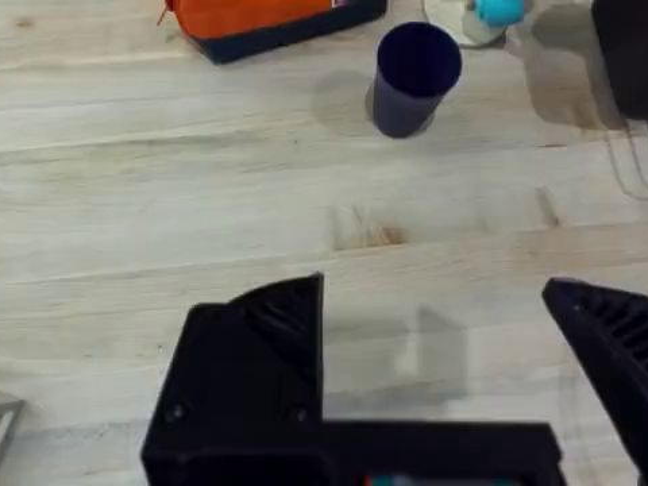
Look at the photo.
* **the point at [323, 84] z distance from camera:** 53.8 cm
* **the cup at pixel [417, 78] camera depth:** 50.4 cm
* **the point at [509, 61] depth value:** 55.3 cm
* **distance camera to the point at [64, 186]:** 50.1 cm
